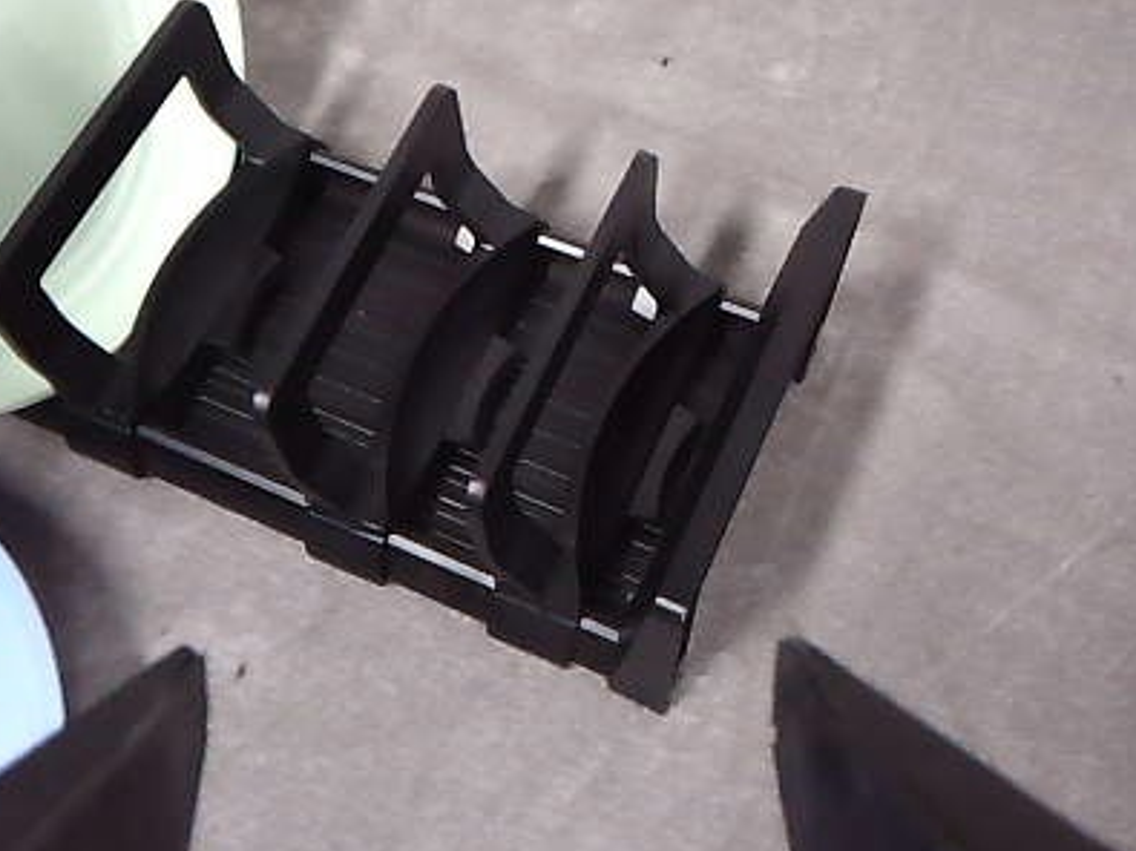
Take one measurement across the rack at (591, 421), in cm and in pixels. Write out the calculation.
Actual size ≈ 18.6 cm
Opposite edges: (61, 164), (757, 451)
Apparent size = √((757 − 61)² + (451 − 164)²) = 753 px
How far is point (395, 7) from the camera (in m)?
0.451
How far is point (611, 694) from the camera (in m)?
0.338
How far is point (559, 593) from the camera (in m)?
0.325
